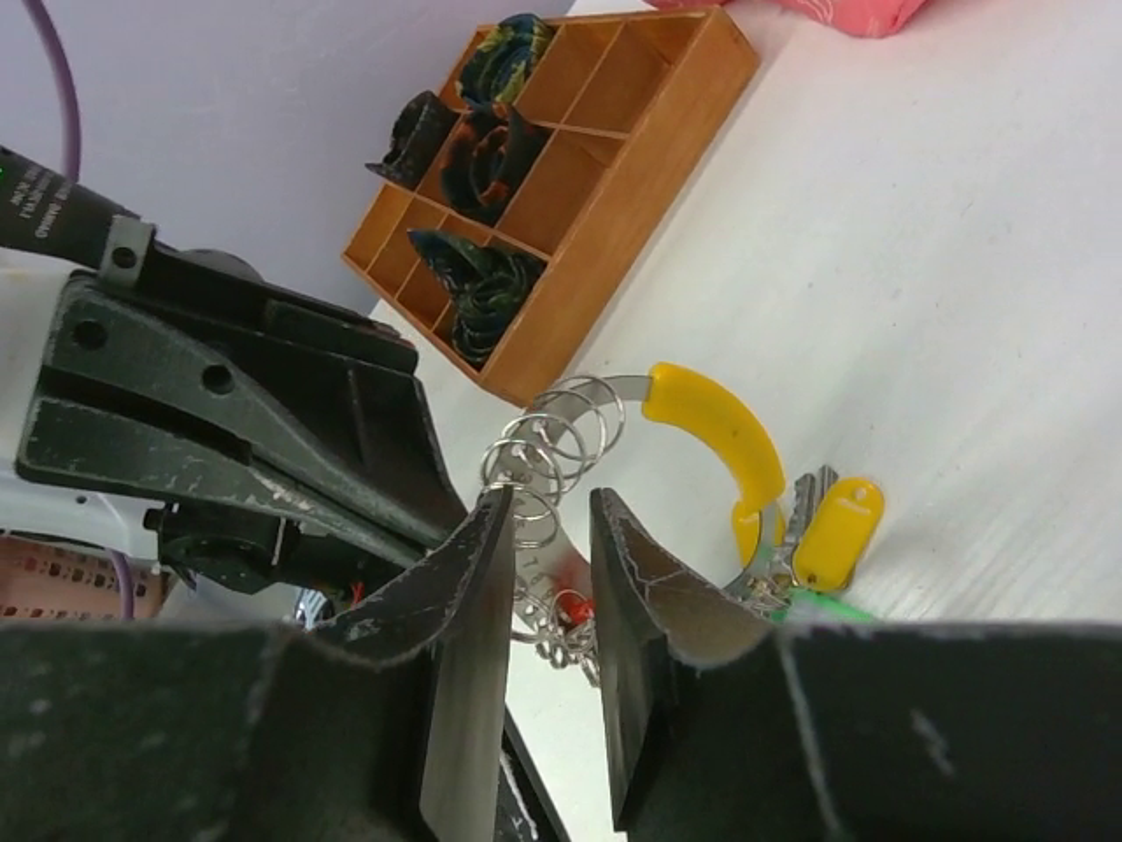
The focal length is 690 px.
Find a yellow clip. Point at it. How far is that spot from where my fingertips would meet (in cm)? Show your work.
Where the fingertips would meet: at (552, 501), depth ≈ 14.9 cm
Yellow clip: at (838, 534), depth ≈ 26.2 cm
Ahead = object depth - fingertip depth = 26.2 - 14.9 = 11.3 cm
Right of the fingertips ≈ 10.8 cm
Down from the fingertips ≈ 2.6 cm
Distance = sqrt(ahead^2 + right^2 + down^2) = sqrt(11.3^2 + 10.8^2 + 2.6^2) = 15.8 cm
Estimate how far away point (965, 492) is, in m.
0.25
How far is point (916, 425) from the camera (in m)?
0.27
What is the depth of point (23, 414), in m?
0.18
